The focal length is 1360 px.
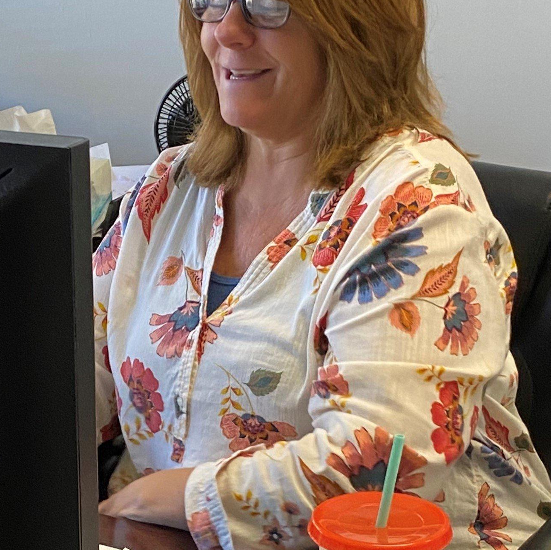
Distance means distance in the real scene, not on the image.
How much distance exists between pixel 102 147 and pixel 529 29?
874 millimetres

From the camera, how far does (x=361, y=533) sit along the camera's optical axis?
99cm

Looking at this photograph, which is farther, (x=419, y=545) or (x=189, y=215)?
(x=189, y=215)

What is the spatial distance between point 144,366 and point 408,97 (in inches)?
18.8

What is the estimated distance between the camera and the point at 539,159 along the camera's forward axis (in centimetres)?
263

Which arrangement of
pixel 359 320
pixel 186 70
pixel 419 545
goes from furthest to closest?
1. pixel 186 70
2. pixel 359 320
3. pixel 419 545

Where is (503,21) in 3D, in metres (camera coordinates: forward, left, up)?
(2.59, -0.42, 0.47)

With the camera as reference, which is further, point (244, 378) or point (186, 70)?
point (186, 70)

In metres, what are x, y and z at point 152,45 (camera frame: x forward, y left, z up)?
(2.83, 0.25, 0.47)

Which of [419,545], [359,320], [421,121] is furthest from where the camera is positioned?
[421,121]

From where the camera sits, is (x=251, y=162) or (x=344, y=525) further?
(x=251, y=162)

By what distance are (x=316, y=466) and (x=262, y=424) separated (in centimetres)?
22

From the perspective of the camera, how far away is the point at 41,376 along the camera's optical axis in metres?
0.81

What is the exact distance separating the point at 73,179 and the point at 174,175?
1078 mm

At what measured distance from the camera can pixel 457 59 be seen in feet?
8.63

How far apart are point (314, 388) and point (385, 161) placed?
1.00 ft

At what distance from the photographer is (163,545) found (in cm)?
138

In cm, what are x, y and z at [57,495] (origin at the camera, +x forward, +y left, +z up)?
(83, 13, -14)

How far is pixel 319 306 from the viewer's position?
1.56 m

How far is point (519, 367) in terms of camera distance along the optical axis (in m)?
1.77

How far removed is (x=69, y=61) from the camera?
2909 millimetres

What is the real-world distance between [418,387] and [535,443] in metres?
0.36

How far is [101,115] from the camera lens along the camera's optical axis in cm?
291
